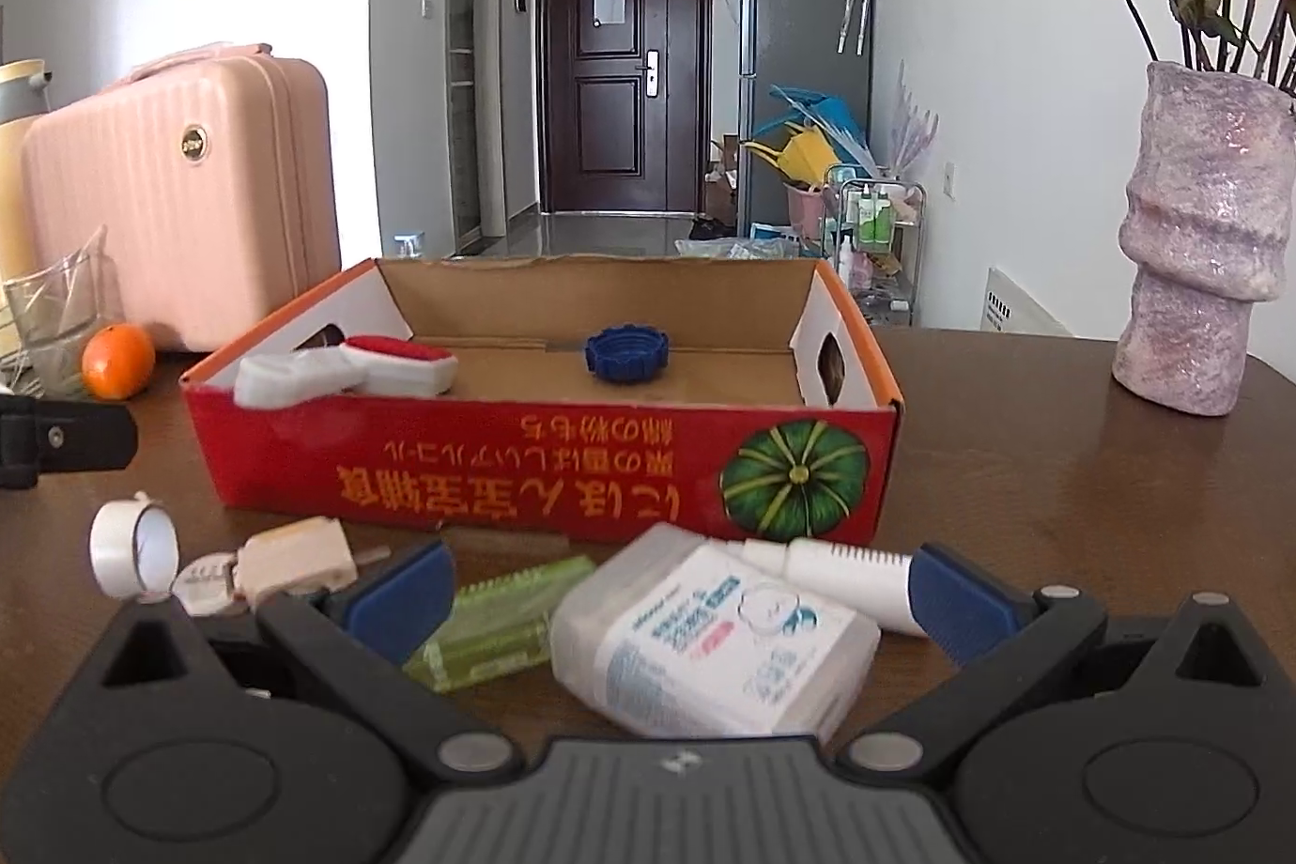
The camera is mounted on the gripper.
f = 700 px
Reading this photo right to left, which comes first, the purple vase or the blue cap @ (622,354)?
the purple vase

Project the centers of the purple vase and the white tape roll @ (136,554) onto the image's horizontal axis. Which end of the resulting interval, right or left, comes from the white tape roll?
left

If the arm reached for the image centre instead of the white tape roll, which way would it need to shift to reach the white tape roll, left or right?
left

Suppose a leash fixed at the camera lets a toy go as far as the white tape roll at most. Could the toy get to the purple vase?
no

